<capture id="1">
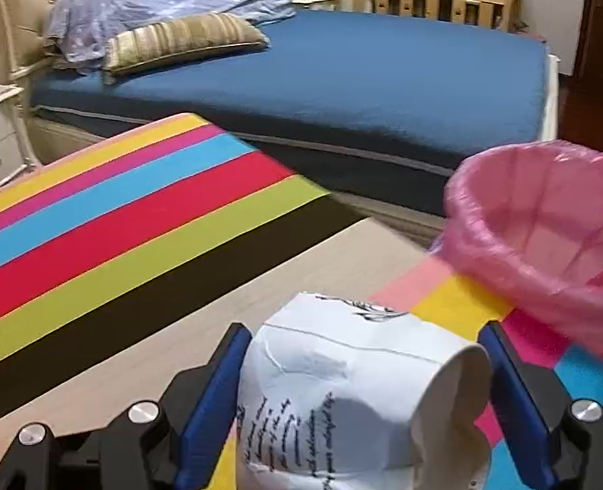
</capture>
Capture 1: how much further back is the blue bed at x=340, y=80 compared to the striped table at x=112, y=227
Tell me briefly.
by 674 millimetres

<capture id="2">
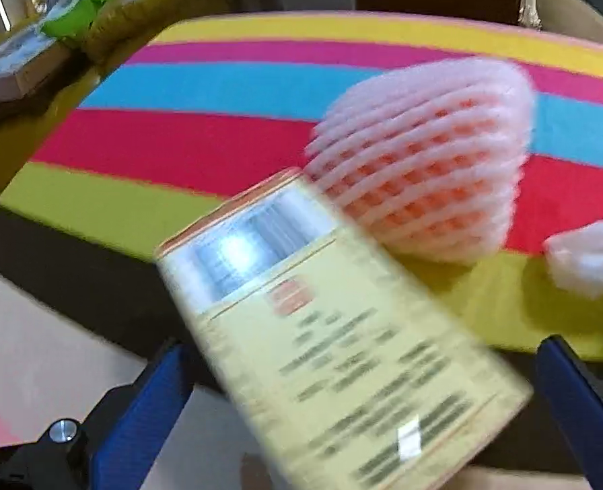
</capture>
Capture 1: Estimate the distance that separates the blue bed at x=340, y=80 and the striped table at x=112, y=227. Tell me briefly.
It comes to 824 millimetres.

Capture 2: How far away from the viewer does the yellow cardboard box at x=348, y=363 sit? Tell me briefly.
About 90 millimetres.

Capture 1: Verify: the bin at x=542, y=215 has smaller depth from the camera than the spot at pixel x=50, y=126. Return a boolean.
True

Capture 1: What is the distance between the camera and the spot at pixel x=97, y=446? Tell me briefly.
About 72 millimetres.

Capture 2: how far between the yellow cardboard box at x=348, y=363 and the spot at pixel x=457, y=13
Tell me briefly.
645 millimetres

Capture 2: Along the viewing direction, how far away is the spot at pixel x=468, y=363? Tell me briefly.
Estimated at 85 millimetres.

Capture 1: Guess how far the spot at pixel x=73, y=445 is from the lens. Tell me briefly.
The depth is 72 millimetres.

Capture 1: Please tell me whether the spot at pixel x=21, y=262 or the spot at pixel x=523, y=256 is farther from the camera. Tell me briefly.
The spot at pixel x=523, y=256 is deeper.

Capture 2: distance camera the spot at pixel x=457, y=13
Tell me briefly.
The camera is 548 millimetres from the spot at pixel x=457, y=13.

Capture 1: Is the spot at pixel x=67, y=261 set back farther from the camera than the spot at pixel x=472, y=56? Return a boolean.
False

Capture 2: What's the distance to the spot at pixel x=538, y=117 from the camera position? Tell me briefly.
Approximately 205 millimetres.

